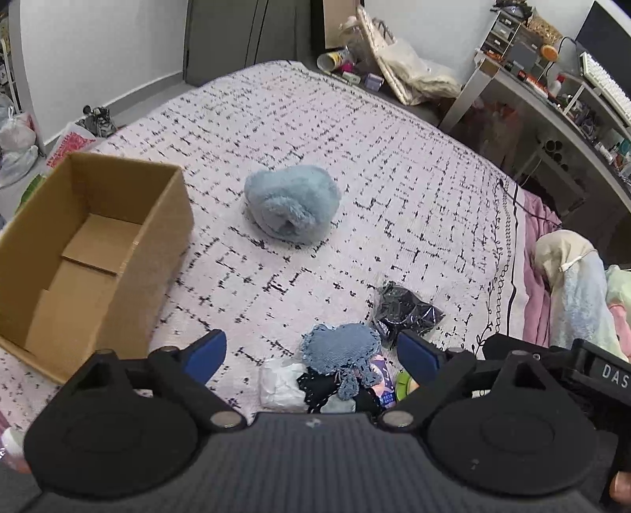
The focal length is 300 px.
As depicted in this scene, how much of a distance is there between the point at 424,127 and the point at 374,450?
667 millimetres

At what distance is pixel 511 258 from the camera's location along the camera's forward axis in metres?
0.413

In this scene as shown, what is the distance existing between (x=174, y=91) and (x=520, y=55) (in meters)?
1.613

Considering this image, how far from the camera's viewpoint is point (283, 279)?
29.9cm

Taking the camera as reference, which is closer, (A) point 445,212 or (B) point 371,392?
(B) point 371,392

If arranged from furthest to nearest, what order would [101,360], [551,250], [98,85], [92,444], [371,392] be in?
[98,85] → [551,250] → [371,392] → [101,360] → [92,444]

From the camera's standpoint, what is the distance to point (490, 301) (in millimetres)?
340

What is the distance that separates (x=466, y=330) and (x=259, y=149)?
0.371m

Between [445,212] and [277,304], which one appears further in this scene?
[445,212]

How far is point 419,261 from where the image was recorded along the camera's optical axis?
1.126 ft

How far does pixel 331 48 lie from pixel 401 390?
0.944 meters

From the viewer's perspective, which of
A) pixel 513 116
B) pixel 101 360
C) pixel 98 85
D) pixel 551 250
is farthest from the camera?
pixel 98 85

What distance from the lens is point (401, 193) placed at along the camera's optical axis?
42.4 centimetres

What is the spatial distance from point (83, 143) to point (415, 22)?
1321 mm

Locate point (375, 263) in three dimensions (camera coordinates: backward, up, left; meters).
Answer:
(-0.334, 0.000, -0.073)

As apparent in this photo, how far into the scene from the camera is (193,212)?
0.325 m

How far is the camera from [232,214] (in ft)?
1.094

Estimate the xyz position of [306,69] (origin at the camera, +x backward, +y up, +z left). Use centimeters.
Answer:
(-66.7, 52.3, 1.7)

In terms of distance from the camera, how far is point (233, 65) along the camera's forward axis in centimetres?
121.6

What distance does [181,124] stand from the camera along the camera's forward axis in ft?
1.341

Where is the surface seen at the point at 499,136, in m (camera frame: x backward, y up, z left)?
(-0.775, 0.428, -0.628)

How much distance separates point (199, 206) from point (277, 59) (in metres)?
1.172

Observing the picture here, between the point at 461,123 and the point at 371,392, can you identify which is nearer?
the point at 371,392
